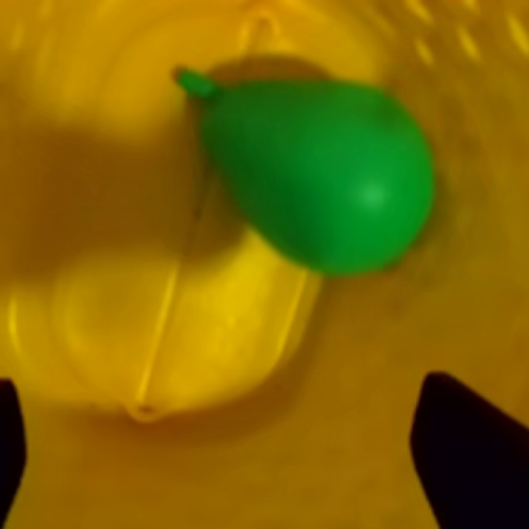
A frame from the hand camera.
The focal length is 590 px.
Prompt: What distance is there between the yellow basket located at x=46, y=259 and the pear located at x=316, y=145?
Response: ~11.1 centimeters.

Prompt: Please work out how wide the pear is.
Response: ~7.0 centimeters.

Prompt: Which sits further from the lens, the yellow basket or the pear?
Response: The yellow basket.

